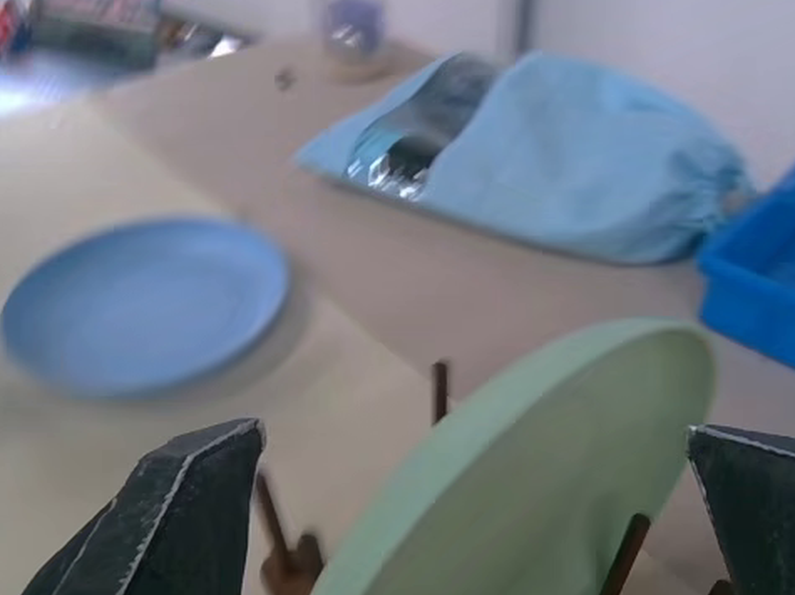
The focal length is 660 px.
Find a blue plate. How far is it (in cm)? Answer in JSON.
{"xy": [144, 303], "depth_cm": 46.8}
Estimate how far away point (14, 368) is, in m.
0.42
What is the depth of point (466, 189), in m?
0.52
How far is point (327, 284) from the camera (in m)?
0.49
